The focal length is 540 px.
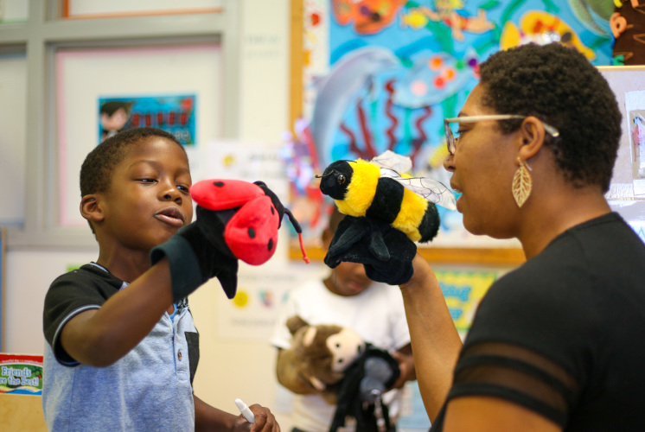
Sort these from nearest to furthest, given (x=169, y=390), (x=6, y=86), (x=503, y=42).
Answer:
1. (x=169, y=390)
2. (x=503, y=42)
3. (x=6, y=86)

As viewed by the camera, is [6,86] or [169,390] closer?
[169,390]

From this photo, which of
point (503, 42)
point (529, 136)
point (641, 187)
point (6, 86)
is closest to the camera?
point (529, 136)

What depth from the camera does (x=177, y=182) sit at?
3.76ft

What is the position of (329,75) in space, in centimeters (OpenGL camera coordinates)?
(3, 61, -236)

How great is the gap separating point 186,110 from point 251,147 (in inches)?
15.8

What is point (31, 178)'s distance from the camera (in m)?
2.62

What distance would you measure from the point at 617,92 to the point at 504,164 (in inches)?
27.3

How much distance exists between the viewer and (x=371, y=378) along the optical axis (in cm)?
169

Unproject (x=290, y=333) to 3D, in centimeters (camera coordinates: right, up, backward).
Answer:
(-11, -41, -188)

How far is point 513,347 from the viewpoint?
1.99 feet

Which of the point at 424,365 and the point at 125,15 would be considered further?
the point at 125,15

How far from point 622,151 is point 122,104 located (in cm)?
218

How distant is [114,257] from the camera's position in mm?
1088

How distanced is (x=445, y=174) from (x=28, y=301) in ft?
6.80

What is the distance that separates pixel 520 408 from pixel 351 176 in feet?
1.67

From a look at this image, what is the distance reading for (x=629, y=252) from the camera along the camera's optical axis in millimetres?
713

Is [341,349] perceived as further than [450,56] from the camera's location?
No

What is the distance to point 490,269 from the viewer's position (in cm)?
230

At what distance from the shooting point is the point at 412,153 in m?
2.33

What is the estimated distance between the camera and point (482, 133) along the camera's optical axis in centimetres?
82

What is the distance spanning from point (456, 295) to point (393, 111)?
841mm

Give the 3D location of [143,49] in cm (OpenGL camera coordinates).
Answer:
(-87, 80, -260)
